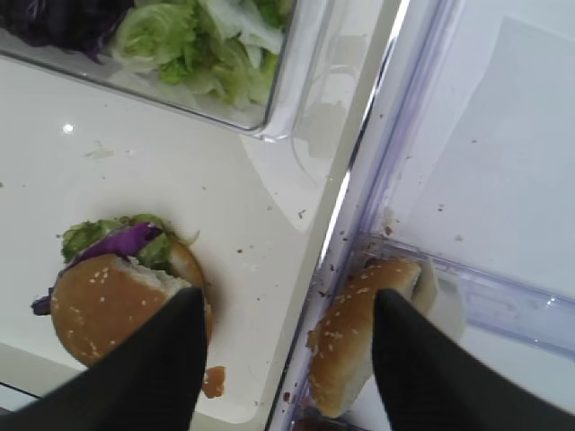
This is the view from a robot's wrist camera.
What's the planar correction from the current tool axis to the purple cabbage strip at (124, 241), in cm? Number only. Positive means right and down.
[-8.9, 3.4]
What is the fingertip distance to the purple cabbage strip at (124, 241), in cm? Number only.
15.2
